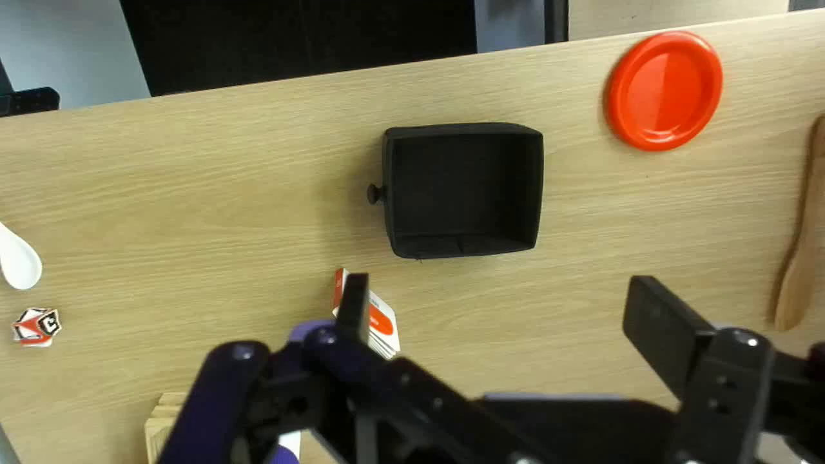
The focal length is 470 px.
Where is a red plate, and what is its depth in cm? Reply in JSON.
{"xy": [666, 79], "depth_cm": 55.2}
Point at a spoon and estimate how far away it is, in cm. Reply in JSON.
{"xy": [21, 263], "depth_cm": 54.3}
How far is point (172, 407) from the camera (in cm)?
60.5
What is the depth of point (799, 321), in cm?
68.7
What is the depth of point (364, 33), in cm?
120.8
